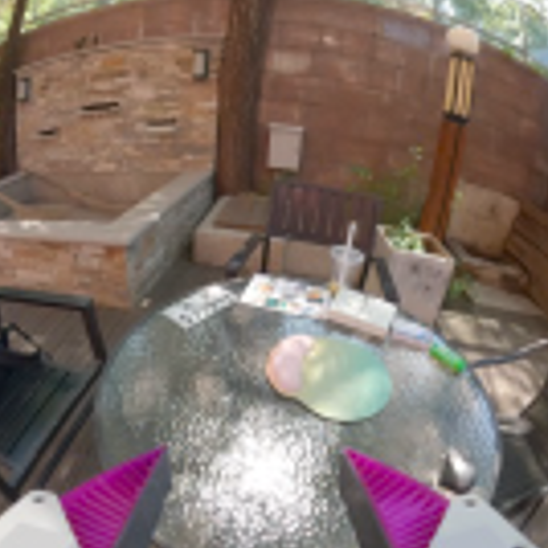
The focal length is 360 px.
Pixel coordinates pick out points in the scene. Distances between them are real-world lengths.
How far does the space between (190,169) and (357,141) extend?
1.700 metres

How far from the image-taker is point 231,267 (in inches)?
46.78

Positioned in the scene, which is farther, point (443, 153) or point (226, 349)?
point (443, 153)

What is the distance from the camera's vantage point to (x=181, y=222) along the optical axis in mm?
2686

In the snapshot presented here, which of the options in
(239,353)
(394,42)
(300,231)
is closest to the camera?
(239,353)

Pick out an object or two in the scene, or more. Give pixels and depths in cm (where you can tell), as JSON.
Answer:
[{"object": "pale flat mat", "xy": [341, 378], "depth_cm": 65.8}, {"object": "planter", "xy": [419, 271], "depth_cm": 198.2}, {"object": "brick wall", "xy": [329, 71], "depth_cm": 307.8}, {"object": "tree trunk", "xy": [239, 71], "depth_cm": 286.7}, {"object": "bottle", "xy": [349, 263], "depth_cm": 89.5}, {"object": "round glass table", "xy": [226, 480]}]

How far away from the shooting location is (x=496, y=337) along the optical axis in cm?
219.6

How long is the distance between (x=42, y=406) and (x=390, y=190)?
11.126 ft

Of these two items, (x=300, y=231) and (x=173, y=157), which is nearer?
(x=300, y=231)

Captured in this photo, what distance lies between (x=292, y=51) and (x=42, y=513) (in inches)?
146.48

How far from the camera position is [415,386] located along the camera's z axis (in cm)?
65.7

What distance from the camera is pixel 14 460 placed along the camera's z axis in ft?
2.112

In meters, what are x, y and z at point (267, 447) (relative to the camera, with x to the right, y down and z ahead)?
(-0.007, 0.263, 0.501)

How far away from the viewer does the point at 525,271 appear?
3019mm

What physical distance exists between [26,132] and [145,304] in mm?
3113

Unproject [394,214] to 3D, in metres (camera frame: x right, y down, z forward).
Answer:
(1.268, -0.649, 3.604)

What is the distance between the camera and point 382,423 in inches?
22.35

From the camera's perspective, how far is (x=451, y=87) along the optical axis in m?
1.983
